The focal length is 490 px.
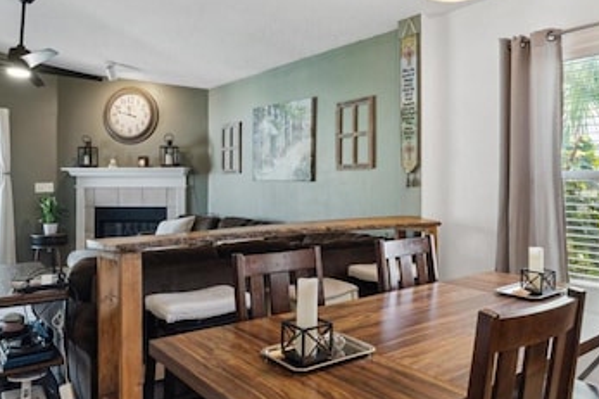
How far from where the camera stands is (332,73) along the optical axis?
4633 millimetres

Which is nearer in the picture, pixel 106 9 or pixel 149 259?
pixel 149 259

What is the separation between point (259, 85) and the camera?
574 centimetres

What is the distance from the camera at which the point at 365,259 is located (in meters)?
3.41

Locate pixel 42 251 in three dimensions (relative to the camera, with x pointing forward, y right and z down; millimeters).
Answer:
(6365, -3230, 638)

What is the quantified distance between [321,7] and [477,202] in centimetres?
185

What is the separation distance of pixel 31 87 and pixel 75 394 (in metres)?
4.80

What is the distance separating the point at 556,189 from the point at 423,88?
1.25m

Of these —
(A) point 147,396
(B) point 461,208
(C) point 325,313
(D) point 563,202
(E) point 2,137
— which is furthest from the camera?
(E) point 2,137

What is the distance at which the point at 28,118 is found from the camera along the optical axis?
6308 millimetres

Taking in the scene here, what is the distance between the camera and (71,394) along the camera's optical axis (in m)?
2.51

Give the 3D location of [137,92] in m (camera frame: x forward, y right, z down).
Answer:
(6.77, -2.21, -1.48)

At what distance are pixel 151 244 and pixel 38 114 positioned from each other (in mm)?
5028

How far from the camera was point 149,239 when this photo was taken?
237cm

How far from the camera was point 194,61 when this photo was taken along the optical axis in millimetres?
5522

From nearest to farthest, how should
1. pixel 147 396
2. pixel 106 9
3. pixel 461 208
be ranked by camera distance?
pixel 147 396 < pixel 461 208 < pixel 106 9

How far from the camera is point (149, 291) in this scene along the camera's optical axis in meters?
2.66

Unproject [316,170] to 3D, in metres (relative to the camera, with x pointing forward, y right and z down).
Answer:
(4.86, 0.18, -0.30)

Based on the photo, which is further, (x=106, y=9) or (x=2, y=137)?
(x=2, y=137)

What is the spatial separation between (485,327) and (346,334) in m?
0.70

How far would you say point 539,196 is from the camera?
2.95 metres

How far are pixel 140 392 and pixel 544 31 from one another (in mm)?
2979

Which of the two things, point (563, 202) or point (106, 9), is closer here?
point (563, 202)
